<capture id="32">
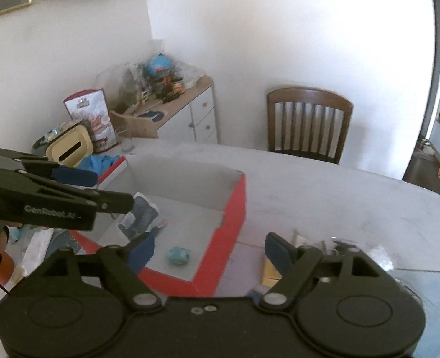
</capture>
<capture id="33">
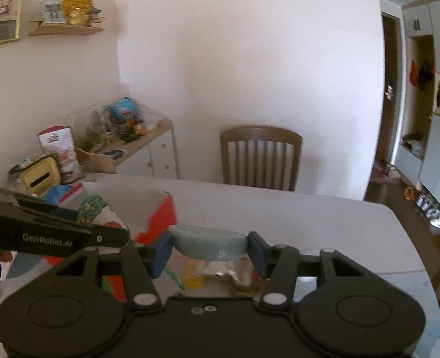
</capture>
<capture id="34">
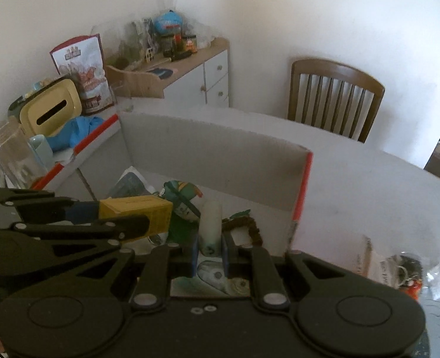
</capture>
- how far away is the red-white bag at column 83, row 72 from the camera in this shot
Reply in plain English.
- Roughly 17.6 in.
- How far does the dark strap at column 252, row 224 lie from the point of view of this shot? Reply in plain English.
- The camera is 10.3 in from the dark strap at column 252, row 224.
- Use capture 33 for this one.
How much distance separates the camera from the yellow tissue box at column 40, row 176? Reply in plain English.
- The depth is 23.0 in.
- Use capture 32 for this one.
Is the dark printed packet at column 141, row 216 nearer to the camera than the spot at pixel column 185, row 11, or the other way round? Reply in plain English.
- Closer: the dark printed packet at column 141, row 216
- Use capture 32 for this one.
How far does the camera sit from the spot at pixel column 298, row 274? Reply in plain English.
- It's roughly 2.8 in from the lens.
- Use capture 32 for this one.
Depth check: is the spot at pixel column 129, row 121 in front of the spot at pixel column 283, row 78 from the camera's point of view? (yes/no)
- yes
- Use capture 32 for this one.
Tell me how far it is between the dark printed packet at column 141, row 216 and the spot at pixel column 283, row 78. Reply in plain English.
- I get 39.4 in.
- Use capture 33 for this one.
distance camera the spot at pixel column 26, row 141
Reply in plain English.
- 25.6 in or so.
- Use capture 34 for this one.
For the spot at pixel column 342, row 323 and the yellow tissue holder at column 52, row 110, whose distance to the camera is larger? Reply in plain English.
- The yellow tissue holder at column 52, row 110 sits farther back.
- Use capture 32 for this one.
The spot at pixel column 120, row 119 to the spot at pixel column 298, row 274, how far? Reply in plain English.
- Straight line: 32.3 in.
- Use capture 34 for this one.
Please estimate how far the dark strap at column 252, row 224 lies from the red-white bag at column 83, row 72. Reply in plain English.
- The distance is about 21.8 in.
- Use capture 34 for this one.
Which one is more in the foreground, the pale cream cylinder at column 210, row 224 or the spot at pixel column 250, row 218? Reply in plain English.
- The pale cream cylinder at column 210, row 224 is closer to the camera.
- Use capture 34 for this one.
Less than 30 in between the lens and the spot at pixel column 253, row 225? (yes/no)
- yes
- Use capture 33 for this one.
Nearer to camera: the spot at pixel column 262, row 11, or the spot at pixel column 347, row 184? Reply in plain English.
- The spot at pixel column 262, row 11 is closer.
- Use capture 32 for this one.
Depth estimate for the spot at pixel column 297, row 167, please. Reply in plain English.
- Around 21.4 in.
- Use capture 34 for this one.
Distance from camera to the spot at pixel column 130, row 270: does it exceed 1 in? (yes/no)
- yes
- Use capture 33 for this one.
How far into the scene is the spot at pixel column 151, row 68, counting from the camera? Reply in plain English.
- Depth: 46.1 in.
